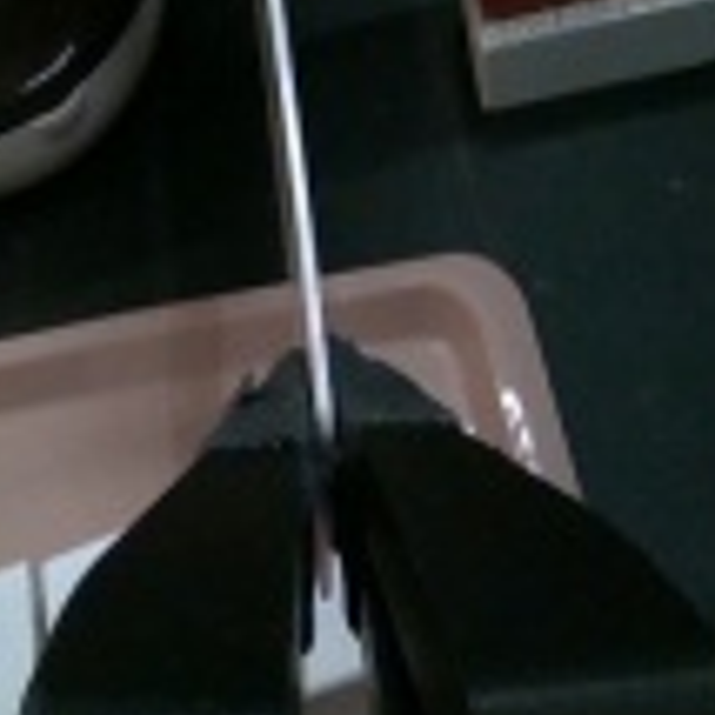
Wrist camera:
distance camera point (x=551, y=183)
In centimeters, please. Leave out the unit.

30.3

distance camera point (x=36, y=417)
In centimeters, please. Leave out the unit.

28.8

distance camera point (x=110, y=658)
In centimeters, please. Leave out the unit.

7.9

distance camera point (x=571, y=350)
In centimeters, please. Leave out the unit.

27.9

